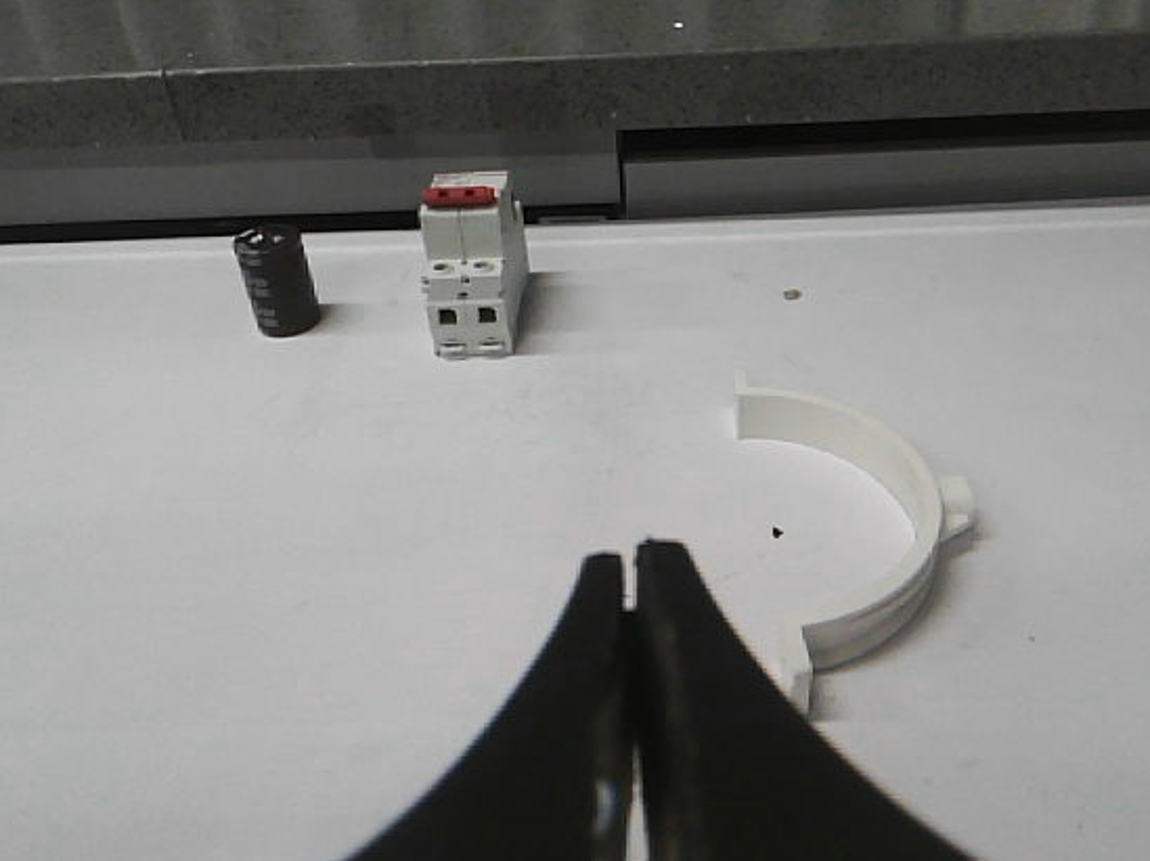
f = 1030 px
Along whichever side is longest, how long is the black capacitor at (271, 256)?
I make the black capacitor at (271, 256) about 52mm.
